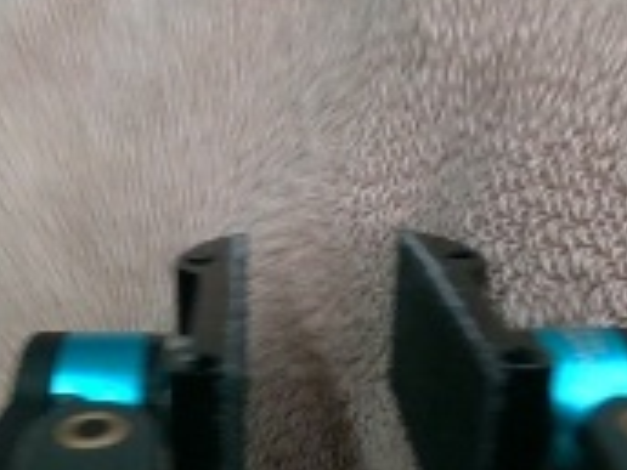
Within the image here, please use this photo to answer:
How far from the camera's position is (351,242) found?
0.409ft

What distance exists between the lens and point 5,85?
0.538 feet

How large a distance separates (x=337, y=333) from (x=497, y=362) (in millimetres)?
41

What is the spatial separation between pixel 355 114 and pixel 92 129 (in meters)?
0.05

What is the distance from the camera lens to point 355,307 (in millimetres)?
116

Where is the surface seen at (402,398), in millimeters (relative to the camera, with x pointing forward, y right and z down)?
(100, 11, 21)

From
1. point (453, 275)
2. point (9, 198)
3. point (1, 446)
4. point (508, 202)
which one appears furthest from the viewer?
point (9, 198)

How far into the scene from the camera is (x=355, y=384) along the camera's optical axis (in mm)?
108

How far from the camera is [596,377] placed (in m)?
0.08

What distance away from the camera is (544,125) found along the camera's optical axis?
12.2 cm

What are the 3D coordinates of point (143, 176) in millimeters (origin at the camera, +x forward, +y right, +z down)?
(148, -32, -11)

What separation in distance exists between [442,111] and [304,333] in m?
0.04

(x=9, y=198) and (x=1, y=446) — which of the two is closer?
(x=1, y=446)

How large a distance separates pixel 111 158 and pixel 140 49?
27 mm

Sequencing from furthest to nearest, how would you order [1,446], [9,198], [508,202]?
[9,198] → [508,202] → [1,446]

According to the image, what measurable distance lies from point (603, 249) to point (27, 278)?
9.5 centimetres

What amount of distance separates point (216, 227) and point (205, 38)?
0.05 metres

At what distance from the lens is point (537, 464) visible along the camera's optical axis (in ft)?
0.25

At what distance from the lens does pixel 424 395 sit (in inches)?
3.63

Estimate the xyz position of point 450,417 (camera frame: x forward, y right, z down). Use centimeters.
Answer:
(8.5, 1.4, 1.9)

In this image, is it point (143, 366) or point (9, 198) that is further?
point (9, 198)

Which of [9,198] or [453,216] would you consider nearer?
[453,216]

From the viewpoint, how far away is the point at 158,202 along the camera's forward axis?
14.3 cm
